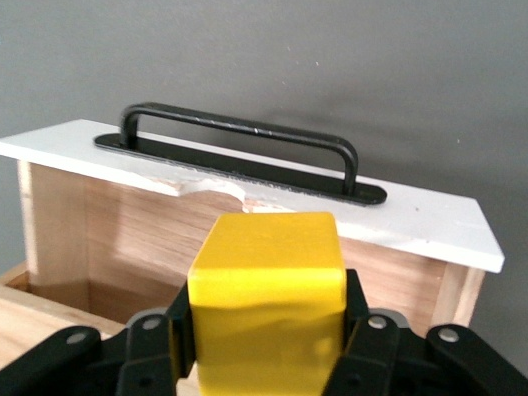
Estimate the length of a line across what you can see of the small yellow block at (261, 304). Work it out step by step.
Actual size ≈ 5.0 cm
Edges: (189, 304), (346, 304)
Size in pixels = 346 - 189 = 157 px
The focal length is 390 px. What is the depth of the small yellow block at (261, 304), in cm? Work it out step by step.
Depth = focal length × actual size / size in pixels = 390 × 5.0 / 157 = 12.4 cm
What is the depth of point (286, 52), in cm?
37.0
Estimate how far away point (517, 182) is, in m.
0.358
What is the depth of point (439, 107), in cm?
35.3
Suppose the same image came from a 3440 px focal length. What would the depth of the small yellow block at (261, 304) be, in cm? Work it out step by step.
Depth = focal length × actual size / size in pixels = 3440 × 5.0 / 157 = 109.6 cm
